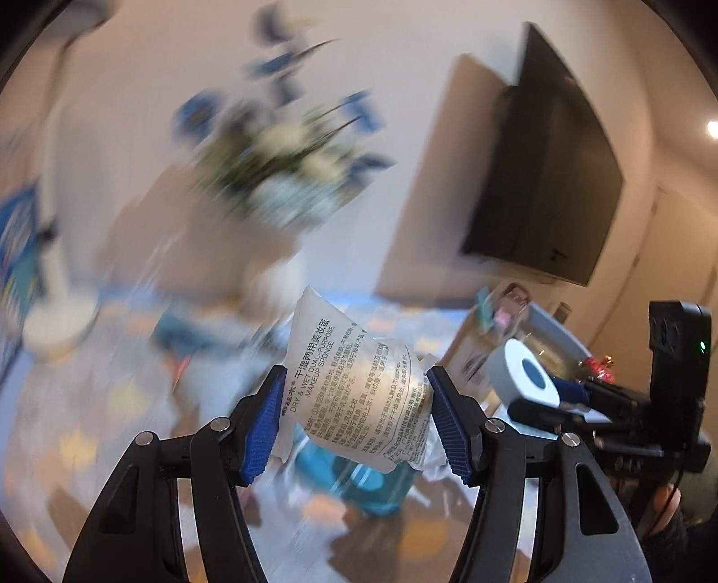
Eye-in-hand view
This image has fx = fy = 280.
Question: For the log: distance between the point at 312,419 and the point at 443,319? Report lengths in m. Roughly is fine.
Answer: ~0.52 metres.

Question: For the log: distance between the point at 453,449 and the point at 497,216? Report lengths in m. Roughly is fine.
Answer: ~0.49 metres.

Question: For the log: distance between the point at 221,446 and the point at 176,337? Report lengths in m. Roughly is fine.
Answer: ~0.27 metres.

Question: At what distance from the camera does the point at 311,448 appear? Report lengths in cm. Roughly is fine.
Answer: ~23 centimetres.

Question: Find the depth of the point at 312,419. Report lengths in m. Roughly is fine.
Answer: ~0.10 metres.

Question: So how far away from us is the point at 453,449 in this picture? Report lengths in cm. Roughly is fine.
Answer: ~8 centimetres.

